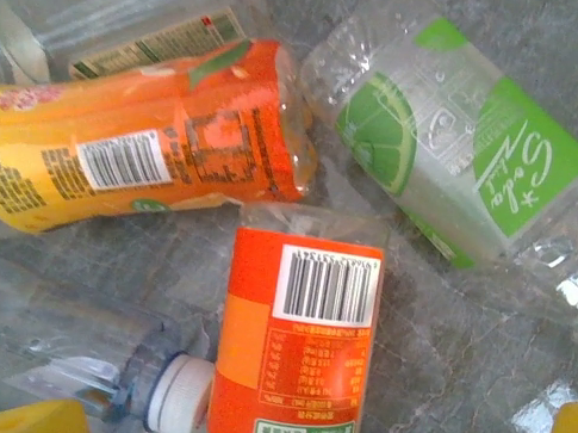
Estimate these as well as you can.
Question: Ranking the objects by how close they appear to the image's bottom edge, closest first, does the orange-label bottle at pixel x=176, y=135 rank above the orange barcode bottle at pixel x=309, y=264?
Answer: no

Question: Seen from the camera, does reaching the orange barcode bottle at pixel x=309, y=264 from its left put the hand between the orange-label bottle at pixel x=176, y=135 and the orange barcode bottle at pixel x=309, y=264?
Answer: yes

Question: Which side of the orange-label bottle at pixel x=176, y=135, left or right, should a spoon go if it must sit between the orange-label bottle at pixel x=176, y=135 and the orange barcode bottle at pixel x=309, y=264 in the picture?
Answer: right

